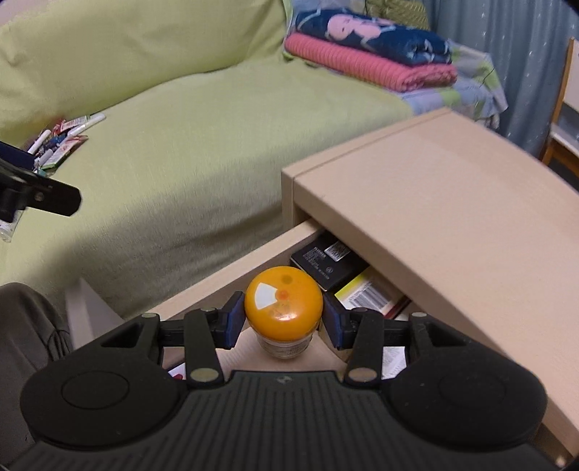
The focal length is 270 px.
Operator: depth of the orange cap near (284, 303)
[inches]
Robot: roughly 5 inches
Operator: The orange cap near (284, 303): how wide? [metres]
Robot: roughly 0.04 metres
